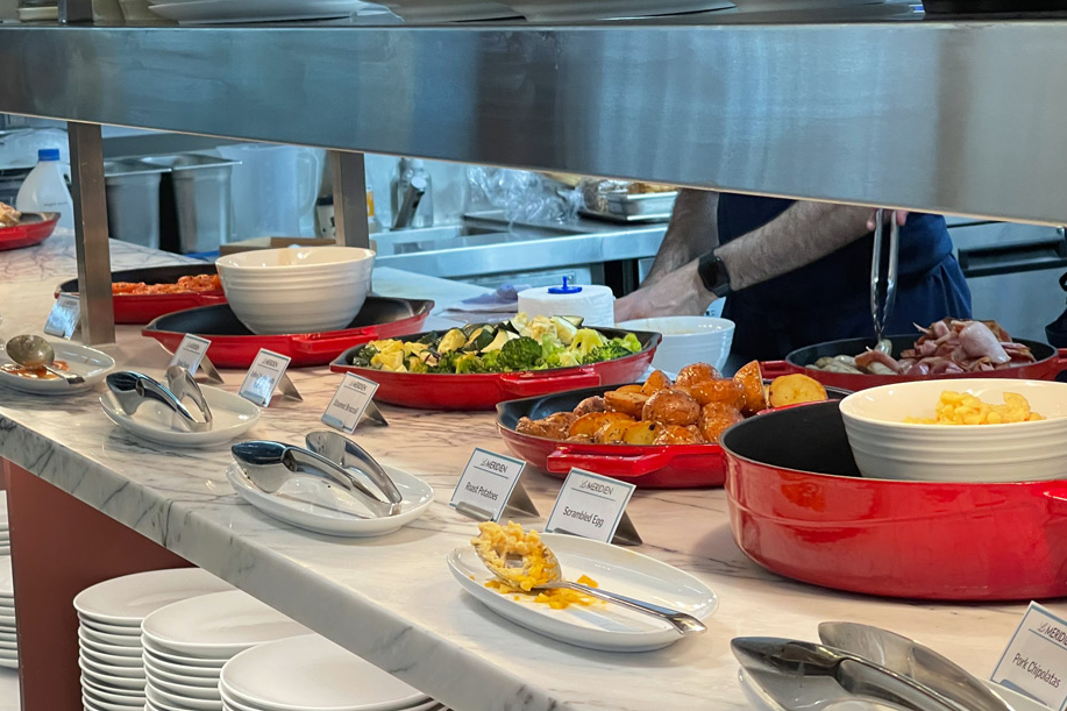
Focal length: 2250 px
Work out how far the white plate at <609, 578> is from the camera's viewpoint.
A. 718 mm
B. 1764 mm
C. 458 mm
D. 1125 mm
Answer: B. 1764 mm
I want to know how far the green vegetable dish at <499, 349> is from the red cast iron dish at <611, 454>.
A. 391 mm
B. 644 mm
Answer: A. 391 mm
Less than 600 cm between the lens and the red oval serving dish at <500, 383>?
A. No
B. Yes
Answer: B. Yes
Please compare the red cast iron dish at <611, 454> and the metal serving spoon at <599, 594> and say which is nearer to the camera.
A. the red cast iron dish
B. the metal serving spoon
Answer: B. the metal serving spoon
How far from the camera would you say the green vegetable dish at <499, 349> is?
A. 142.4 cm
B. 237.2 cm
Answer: B. 237.2 cm
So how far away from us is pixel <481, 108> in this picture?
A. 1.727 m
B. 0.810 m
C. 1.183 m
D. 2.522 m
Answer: A. 1.727 m
